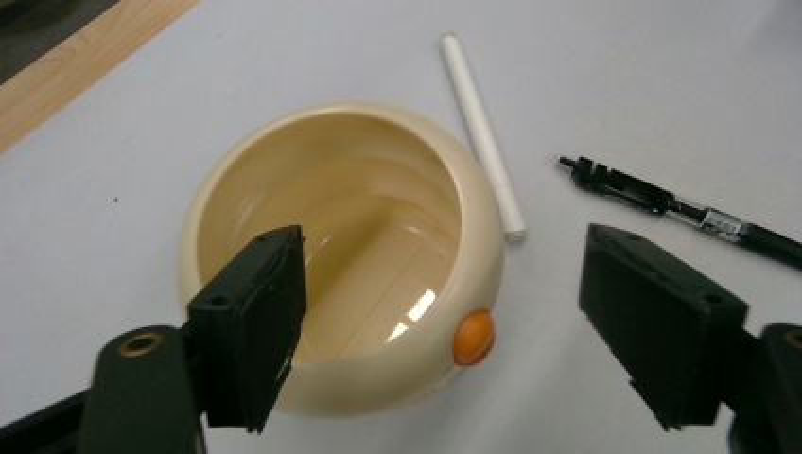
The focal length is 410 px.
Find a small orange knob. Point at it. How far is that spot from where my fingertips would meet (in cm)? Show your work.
Where the fingertips would meet: pixel (436, 254), depth ≈ 11.4 cm
Small orange knob: pixel (473, 337), depth ≈ 11.0 cm
Ahead = object depth - fingertip depth = 11.0 - 11.4 = -0.4 cm
Right of the fingertips ≈ 1.0 cm
Down from the fingertips ≈ 2.2 cm
Distance = sqrt(ahead^2 + right^2 + down^2) = sqrt((-0.4)^2 + 1.0^2 + 2.2^2) = 2.4 cm
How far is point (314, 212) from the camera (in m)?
0.178
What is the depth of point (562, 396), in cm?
18.5
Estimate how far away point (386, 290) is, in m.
0.212
